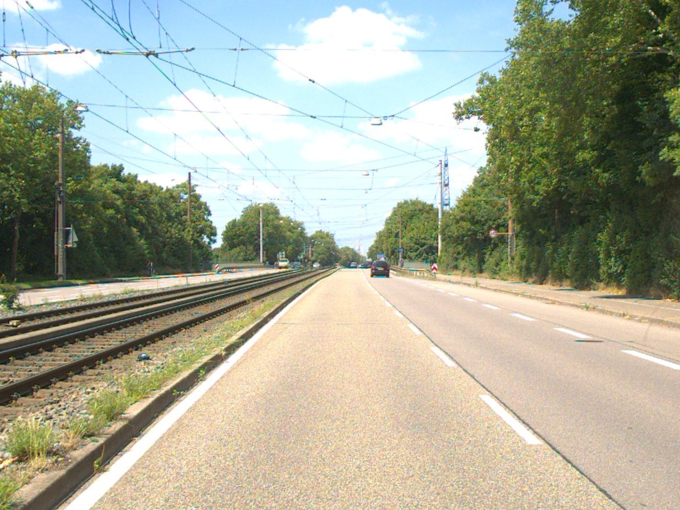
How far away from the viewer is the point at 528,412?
950 centimetres

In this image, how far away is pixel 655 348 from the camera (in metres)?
17.0

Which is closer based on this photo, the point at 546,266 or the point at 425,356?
the point at 425,356

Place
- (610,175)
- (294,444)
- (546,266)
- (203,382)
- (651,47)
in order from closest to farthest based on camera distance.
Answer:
1. (294,444)
2. (203,382)
3. (651,47)
4. (610,175)
5. (546,266)

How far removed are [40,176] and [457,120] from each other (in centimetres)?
3325

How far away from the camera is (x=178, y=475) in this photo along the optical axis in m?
6.68

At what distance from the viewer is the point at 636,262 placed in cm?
3839

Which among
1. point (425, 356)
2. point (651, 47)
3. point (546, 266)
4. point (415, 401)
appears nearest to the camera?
point (415, 401)

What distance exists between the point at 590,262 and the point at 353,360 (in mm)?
33793

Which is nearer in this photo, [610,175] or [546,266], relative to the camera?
[610,175]

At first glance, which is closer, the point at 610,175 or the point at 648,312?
the point at 648,312

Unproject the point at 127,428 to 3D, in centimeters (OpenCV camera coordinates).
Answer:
(-176, 138, 783)

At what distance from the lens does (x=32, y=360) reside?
584 inches

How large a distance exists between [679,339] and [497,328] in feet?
13.2

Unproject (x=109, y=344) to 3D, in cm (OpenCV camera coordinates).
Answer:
(-429, 160, 1761)

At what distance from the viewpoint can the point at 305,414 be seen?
940 cm

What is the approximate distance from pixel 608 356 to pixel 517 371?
2.87 metres

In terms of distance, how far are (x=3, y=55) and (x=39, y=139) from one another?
52.7 metres

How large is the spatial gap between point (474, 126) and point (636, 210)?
22038 mm

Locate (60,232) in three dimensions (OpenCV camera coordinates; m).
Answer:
(-23.19, -1.81, 78.23)

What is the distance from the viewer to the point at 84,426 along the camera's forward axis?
7.29m

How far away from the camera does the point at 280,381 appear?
1183 centimetres

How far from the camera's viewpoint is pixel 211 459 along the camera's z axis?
7186mm
